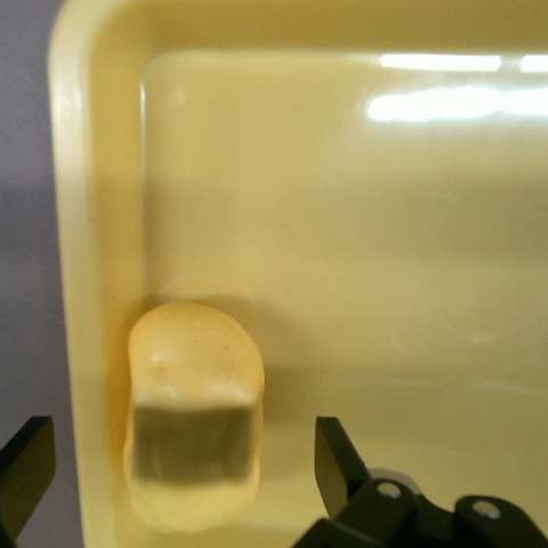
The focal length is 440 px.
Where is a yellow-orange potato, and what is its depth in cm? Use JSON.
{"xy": [192, 394], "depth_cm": 16.5}
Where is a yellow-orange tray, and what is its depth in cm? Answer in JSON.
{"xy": [370, 251], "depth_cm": 18.3}
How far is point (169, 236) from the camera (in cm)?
19.3
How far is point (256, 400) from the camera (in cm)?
18.1
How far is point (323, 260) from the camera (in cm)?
18.6
